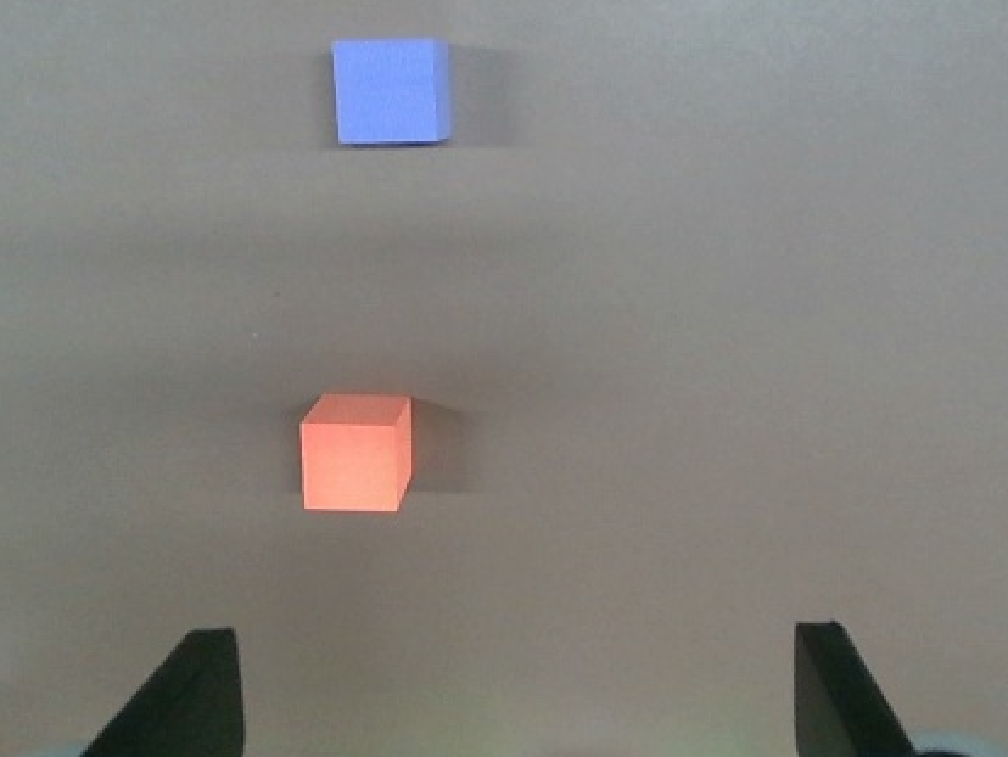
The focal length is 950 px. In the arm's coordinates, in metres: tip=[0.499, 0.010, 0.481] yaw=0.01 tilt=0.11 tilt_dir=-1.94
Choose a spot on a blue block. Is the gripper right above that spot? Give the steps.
Blue block: at (393, 81)
Where the gripper would land: (585, 234)
Error right in the image ≈ -0.111 m
Error up in the image ≈ 0.101 m
Image right, in the arm's axes = (cos(yaw), sin(yaw)) = (cos(0.01), sin(0.01)) = (1.000, 0.010)
Image up, in the arm's axes = (-sin(yaw), cos(yaw)) = (-0.010, 1.000)
Move = error right × image right + error up × image up = -0.111 × (1.000, 0.010) + 0.101 × (-0.010, 1.000) = (-0.112, 0.100) m
Goal = tip + move = (0.499, 0.010) + (-0.112, 0.100) = (0.387, 0.110) m
Distance to move = √((-0.112)² + 0.100²) = 0.150 m
Lined up (within 0.02 m)? 0.150 ≥ 0.02, so no
